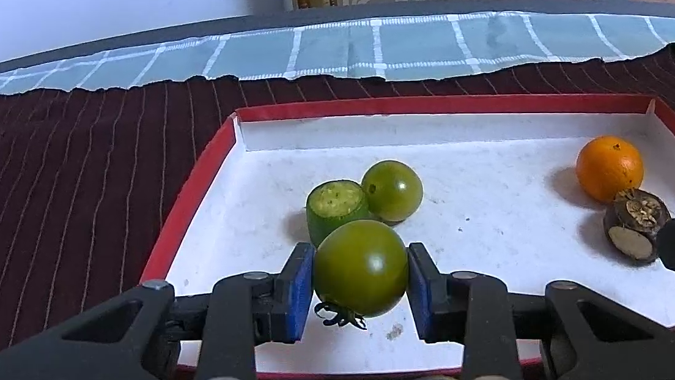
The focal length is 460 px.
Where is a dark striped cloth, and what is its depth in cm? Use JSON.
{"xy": [39, 207], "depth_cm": 28.5}
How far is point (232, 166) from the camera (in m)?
0.294
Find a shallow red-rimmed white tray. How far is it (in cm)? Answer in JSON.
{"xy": [504, 207], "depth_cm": 25.8}
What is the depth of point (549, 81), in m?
0.382
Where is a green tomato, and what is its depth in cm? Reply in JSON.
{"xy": [392, 188], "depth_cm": 24.3}
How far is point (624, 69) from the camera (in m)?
0.396
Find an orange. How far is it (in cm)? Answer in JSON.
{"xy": [609, 163], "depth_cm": 23.7}
